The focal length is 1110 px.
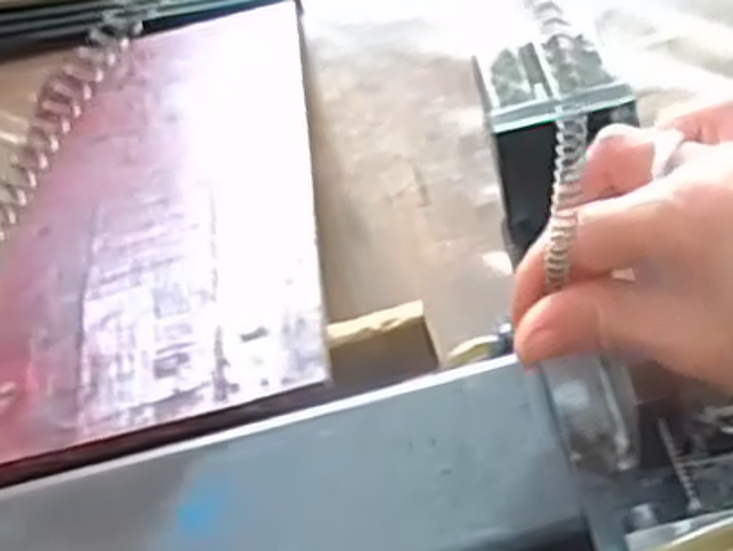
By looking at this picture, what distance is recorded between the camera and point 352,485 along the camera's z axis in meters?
0.42

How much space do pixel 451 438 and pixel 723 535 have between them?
14.1 centimetres

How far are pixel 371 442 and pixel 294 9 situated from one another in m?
0.36

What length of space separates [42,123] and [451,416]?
14.18 inches

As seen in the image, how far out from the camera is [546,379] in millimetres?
407

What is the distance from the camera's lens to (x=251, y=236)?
1.777ft

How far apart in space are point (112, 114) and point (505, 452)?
35.6 cm

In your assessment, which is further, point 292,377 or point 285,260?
point 285,260

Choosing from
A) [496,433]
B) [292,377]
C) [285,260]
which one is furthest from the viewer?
[285,260]

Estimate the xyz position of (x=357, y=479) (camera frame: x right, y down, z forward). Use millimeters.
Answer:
(-3, 77, 422)

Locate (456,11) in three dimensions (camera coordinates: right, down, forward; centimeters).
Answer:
(6.2, -18.2, 75.5)

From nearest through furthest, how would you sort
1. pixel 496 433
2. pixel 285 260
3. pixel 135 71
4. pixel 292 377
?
pixel 496 433
pixel 292 377
pixel 285 260
pixel 135 71

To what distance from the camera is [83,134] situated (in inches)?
25.51

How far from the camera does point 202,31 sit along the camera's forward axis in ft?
2.32

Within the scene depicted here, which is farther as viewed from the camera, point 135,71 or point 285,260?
point 135,71

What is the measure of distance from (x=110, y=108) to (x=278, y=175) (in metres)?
0.14

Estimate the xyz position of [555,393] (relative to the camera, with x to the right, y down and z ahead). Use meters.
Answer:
(0.069, 0.043, 0.404)

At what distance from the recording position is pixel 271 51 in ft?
2.19

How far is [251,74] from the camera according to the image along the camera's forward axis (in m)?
0.65

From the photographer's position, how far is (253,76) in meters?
0.65

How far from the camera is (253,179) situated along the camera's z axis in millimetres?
577

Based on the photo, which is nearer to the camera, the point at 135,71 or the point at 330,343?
the point at 330,343
